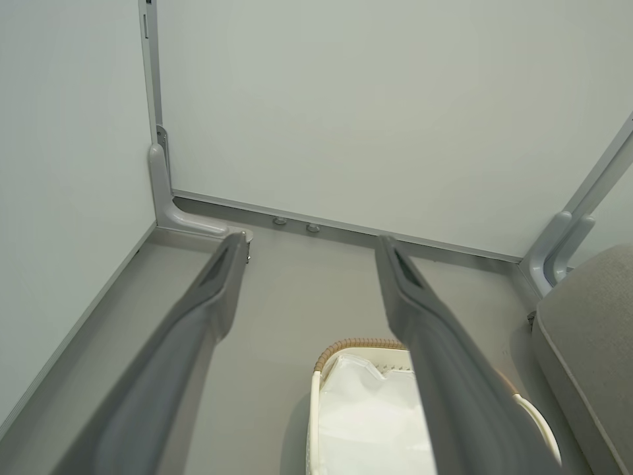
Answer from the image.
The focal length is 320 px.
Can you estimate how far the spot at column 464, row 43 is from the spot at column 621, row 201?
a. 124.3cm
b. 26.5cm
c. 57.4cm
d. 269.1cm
c
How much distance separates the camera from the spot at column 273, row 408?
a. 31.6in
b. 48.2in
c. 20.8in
c
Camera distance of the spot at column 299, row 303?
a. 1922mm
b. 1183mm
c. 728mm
c
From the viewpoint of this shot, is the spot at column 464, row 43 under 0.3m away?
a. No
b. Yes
a
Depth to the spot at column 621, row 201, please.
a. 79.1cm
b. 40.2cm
a
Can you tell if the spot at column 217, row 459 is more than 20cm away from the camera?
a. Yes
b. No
a
